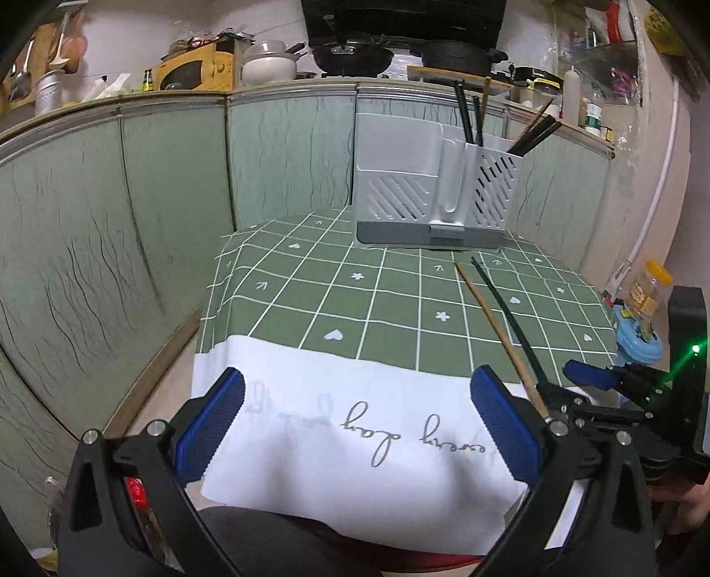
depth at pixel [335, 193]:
84.6 cm
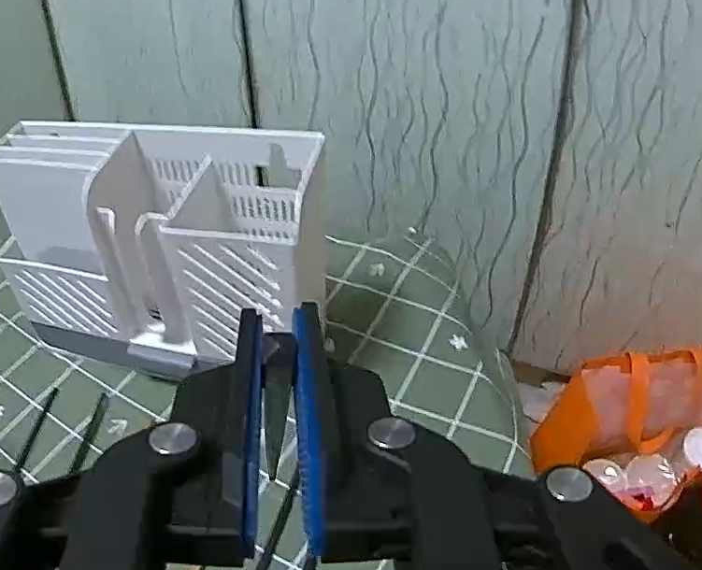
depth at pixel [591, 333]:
81.8 cm
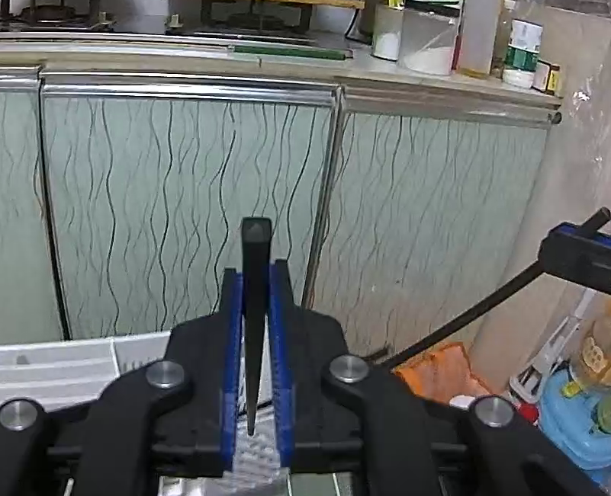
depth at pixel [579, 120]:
69.5 cm
